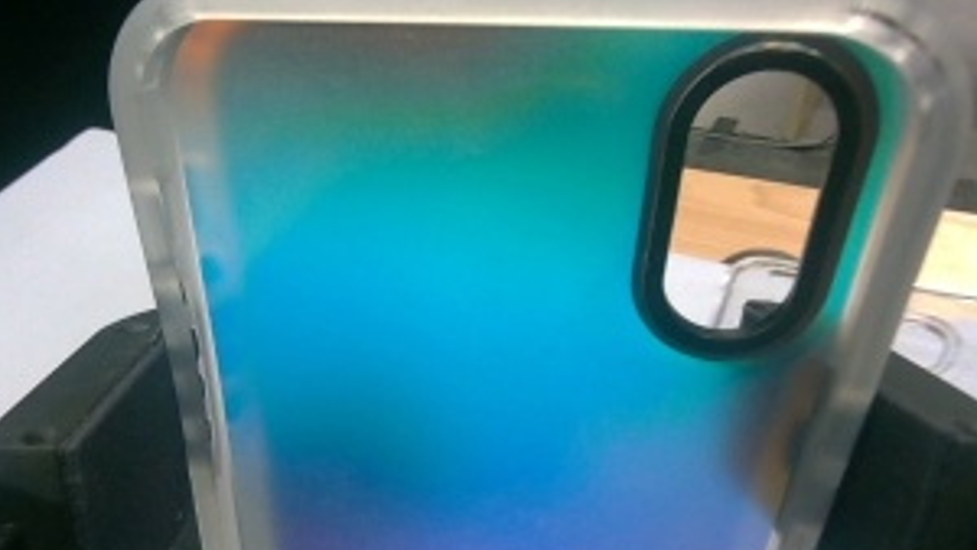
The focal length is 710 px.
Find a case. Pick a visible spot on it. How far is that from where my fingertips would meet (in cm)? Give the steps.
Where the fingertips would meet: pixel (471, 402), depth ≈ 11.2 cm
Case: pixel (506, 467), depth ≈ 8.4 cm
Forward = object depth - fingertip depth = 8.4 - 11.2 = -2.8 cm
Right of the fingertips ≈ 0.2 cm
Down from the fingertips ≈ 0.6 cm
Total distance = √(forward² + right² + down²) = √((-2.8)² + 0.2² + 0.6²) = 2.9 cm
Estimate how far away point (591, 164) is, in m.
0.068
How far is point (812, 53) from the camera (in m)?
0.062
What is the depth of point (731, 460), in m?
0.081
